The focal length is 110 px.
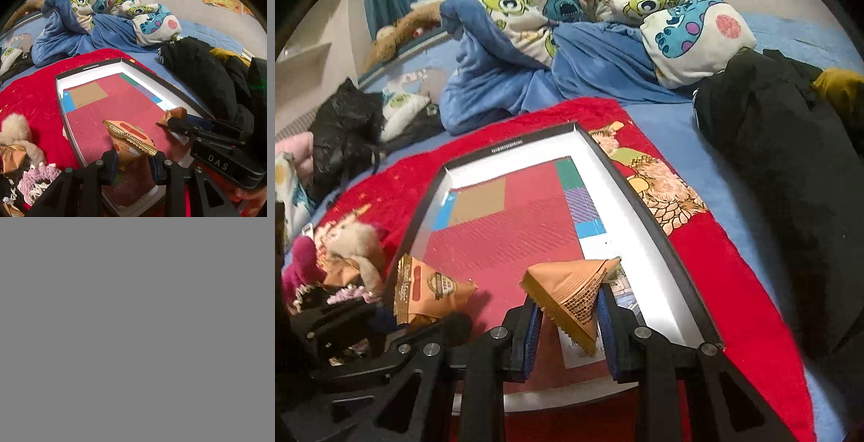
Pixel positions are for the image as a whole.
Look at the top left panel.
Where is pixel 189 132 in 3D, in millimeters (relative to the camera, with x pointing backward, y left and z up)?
(-109, -66, -27)

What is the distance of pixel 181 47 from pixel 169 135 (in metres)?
0.347

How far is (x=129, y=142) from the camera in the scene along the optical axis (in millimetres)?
86

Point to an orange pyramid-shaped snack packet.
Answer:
[131, 140]

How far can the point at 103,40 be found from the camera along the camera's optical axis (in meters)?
0.517

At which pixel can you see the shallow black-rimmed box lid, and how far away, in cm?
(92, 67), 26.2 cm

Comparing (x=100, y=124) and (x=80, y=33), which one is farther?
(x=80, y=33)

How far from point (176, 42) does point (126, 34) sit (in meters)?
0.366

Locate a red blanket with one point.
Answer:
[30, 100]

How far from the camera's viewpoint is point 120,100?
0.204 metres

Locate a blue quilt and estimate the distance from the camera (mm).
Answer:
[107, 29], 524 mm

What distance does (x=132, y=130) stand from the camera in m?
0.097

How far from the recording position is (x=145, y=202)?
8.1 centimetres

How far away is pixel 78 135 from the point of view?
13.7 centimetres

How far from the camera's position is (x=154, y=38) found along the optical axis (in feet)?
1.885

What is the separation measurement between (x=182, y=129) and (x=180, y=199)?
9.3 centimetres

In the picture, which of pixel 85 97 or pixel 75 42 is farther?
pixel 75 42

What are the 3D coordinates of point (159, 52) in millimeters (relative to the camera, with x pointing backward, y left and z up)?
(-452, -128, 280)

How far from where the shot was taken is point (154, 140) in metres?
0.148

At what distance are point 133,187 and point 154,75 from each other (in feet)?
0.762

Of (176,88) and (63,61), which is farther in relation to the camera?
(63,61)
